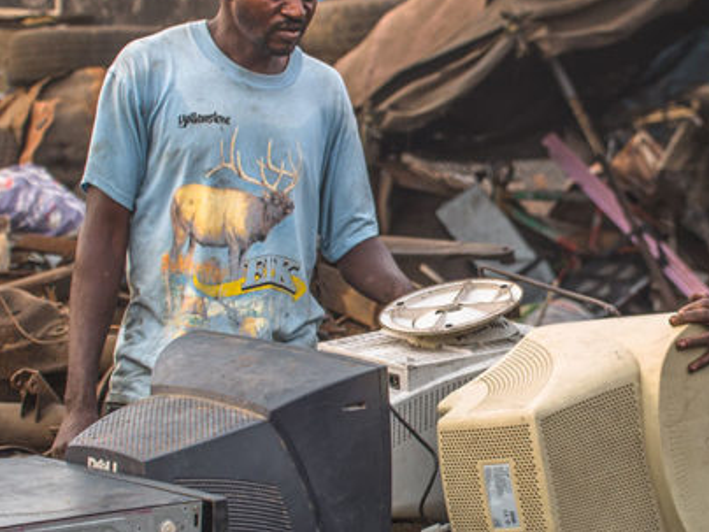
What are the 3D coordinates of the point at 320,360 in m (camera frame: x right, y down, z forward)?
(-0.06, 0.18, 3.64)

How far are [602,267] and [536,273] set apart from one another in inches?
14.6

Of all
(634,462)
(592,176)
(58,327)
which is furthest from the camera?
(592,176)

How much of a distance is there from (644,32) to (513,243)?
1148 millimetres

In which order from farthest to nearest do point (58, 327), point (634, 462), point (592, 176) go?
1. point (592, 176)
2. point (58, 327)
3. point (634, 462)

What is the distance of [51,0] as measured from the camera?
12456 mm

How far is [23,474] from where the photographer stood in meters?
3.40

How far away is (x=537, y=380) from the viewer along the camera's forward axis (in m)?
3.58

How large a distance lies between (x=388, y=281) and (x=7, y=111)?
5393 mm

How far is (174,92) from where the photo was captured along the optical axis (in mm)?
4116

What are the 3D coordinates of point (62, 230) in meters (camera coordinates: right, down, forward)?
(-1.21, -0.14, 8.29)

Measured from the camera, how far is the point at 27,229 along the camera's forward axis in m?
8.27

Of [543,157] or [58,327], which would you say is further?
[543,157]

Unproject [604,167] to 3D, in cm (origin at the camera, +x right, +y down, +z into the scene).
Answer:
(116, -46, 896)

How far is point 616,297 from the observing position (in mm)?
8985

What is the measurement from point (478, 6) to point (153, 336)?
4.88 m

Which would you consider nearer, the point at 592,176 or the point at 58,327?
the point at 58,327

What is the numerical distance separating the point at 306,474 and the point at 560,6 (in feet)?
17.7

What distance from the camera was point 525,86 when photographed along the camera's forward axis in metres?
8.97

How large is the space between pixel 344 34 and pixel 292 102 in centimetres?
590

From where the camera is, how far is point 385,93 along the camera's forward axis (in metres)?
8.75

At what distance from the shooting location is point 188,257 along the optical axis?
4.13 m
